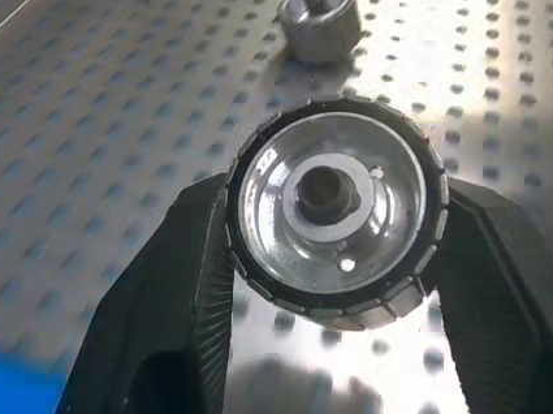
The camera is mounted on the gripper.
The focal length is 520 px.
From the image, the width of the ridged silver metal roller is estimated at 0.039 metres.
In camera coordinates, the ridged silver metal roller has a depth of 0.087 metres.
